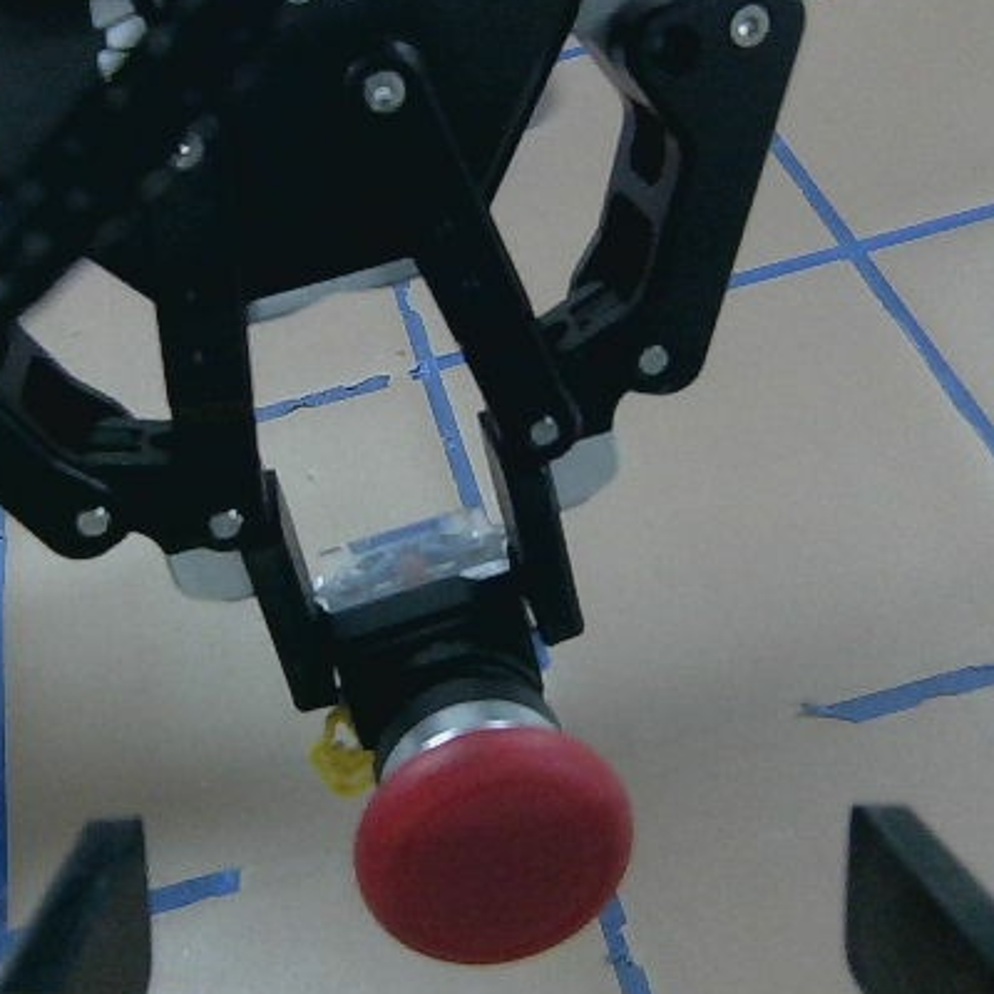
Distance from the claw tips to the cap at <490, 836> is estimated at 0.3 cm.
